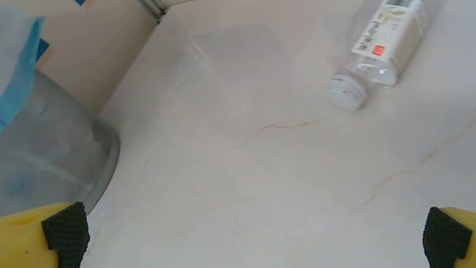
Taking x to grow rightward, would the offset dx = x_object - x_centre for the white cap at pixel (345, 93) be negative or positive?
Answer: positive
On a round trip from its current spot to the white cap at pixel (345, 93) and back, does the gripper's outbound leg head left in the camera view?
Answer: no
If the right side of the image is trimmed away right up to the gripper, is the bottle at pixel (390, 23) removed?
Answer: yes
